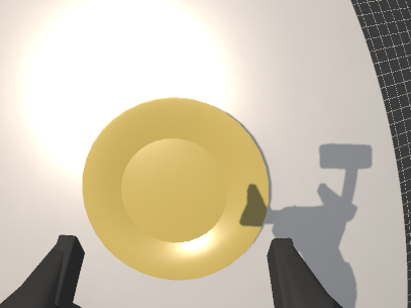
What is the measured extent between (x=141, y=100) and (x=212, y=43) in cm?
11.6

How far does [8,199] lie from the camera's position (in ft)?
1.347

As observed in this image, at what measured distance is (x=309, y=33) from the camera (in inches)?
14.42

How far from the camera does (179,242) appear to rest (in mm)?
403

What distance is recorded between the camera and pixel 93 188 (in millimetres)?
388

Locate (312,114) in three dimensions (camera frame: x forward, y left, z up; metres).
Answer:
(0.379, -0.138, 0.052)

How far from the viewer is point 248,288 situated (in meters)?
0.413

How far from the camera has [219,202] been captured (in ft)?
1.293

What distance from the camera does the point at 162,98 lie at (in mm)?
367

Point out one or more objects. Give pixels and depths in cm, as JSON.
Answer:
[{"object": "plate", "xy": [175, 188], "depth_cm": 39.4}]

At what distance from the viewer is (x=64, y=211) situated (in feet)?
1.340

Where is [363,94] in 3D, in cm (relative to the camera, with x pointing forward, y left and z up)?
(37.3, -21.2, 8.3)
